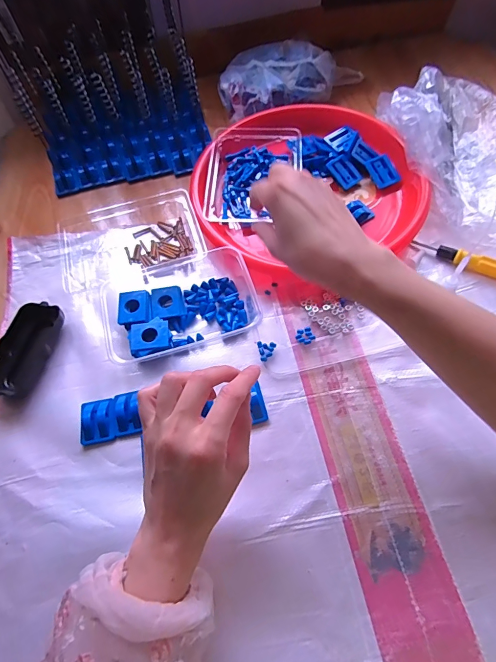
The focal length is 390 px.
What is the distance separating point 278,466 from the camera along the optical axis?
14.61 inches

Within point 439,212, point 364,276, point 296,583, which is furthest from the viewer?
point 439,212

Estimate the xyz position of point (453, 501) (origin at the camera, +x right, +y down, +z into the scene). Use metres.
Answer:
(0.185, 0.153, 0.348)

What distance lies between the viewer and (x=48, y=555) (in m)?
0.342

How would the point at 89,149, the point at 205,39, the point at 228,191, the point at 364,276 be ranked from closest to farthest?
the point at 364,276
the point at 228,191
the point at 89,149
the point at 205,39

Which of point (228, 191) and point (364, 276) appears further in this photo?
point (228, 191)

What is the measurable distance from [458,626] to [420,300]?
25.8 centimetres

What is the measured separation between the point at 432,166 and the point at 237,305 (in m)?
0.293

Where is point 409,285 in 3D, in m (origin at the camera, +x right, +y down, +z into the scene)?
(0.120, -0.034, 0.287)

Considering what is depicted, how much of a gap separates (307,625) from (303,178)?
360 millimetres

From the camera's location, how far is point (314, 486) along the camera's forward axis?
360 mm

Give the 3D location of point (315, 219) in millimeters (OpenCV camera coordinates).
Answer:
(52, -86, 298)

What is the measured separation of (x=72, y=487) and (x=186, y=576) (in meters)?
0.155

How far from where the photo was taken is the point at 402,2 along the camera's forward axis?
26.11 inches

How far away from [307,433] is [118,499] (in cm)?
19.1

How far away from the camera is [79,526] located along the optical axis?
1.159 feet

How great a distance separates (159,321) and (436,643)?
37.5 cm

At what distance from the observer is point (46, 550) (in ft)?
1.132

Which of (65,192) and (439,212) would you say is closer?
(439,212)

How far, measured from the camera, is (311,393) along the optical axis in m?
0.404

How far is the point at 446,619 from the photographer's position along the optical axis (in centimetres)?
30.6

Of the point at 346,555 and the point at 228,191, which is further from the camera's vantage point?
the point at 228,191

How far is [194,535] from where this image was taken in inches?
11.25
